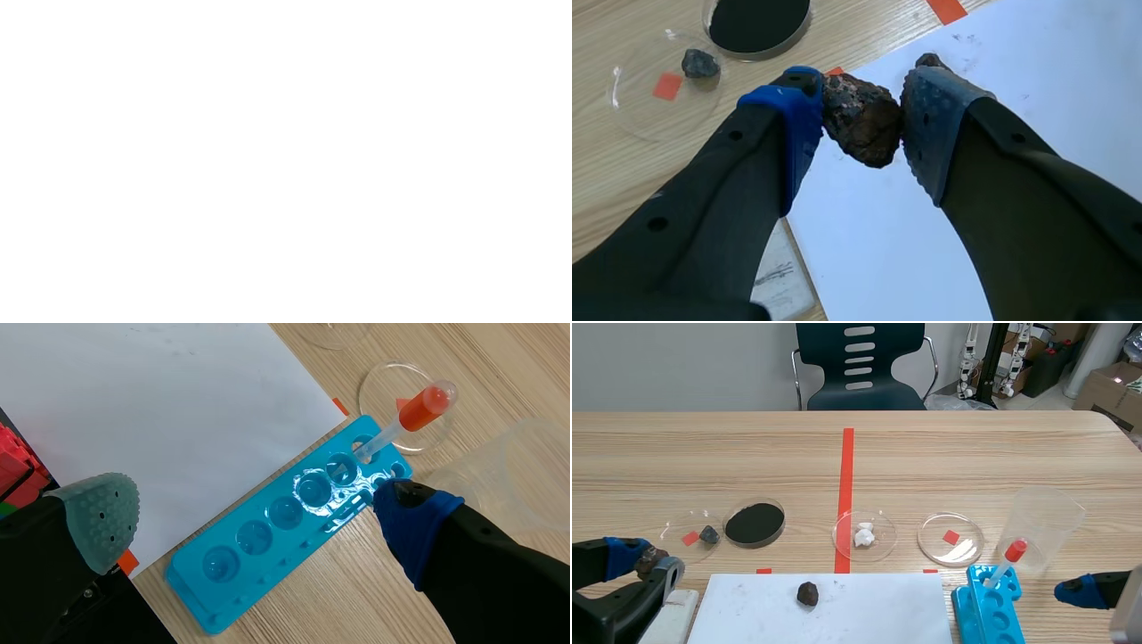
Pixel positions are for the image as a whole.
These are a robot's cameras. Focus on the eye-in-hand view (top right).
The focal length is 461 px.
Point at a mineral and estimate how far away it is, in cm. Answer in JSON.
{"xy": [859, 110], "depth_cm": 14.4}
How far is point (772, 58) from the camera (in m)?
0.353
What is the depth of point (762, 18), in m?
0.367
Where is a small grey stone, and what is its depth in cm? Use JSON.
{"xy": [701, 64], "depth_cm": 34.0}
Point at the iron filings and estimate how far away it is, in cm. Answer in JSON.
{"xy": [760, 10], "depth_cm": 37.1}
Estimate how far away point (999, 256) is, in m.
0.104
